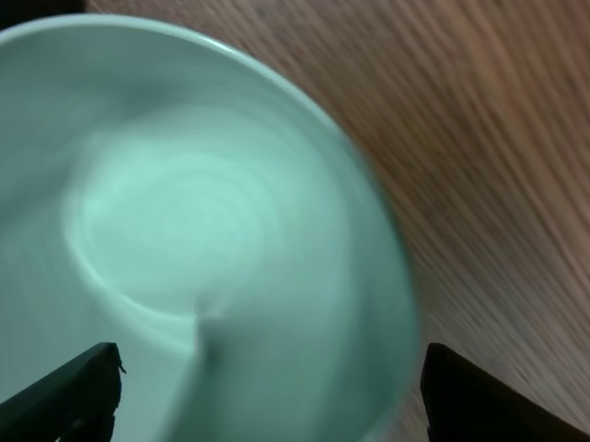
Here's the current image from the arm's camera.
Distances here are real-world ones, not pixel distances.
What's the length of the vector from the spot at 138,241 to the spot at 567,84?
Roughly 132 millimetres.

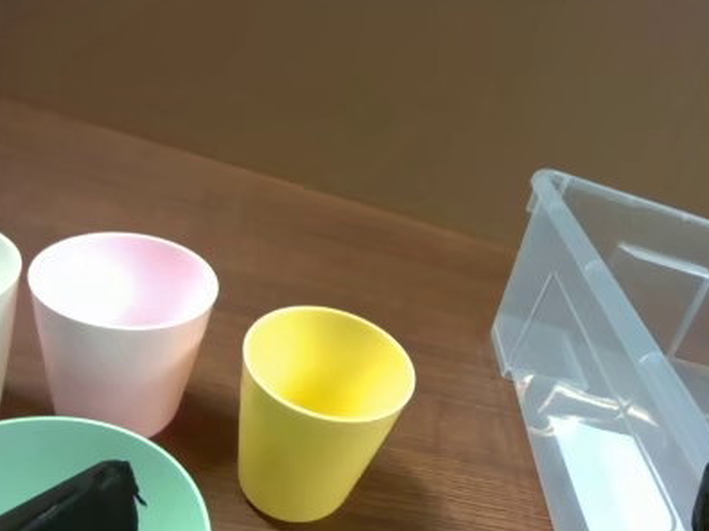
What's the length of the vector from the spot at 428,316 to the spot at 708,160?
Roughly 354 millimetres.

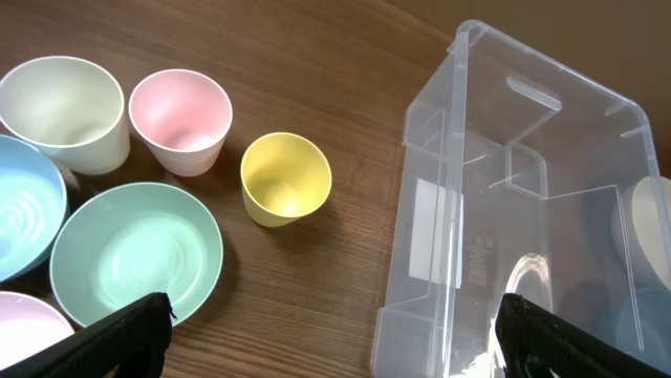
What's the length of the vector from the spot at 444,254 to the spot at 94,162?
Roughly 289 millimetres.

